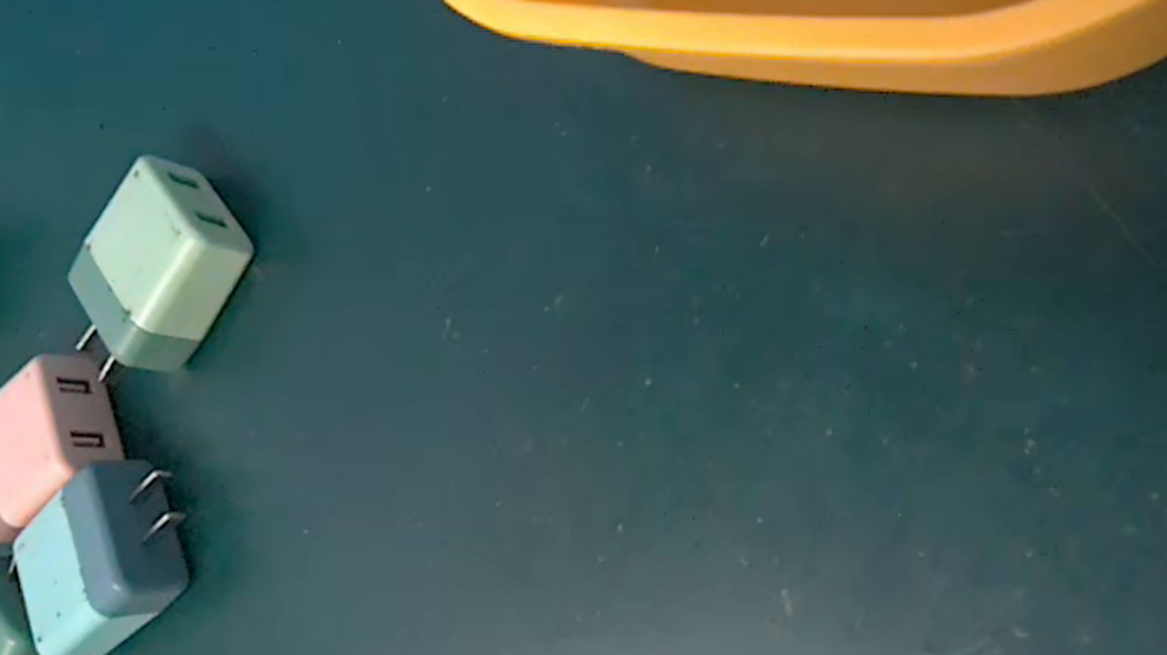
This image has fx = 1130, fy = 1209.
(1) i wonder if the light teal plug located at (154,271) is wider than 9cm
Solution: Nope
